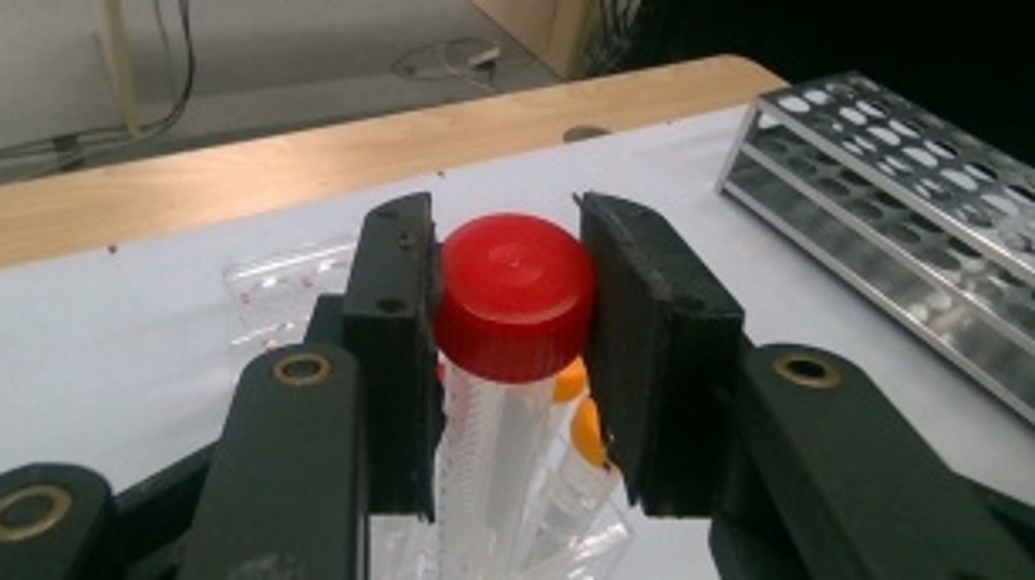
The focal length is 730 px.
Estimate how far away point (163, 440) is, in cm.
30.3
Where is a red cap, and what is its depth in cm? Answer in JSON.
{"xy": [517, 295], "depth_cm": 9.7}
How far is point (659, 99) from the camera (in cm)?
62.1
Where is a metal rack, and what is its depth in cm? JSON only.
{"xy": [949, 224], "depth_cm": 36.6}
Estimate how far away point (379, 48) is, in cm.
207.3
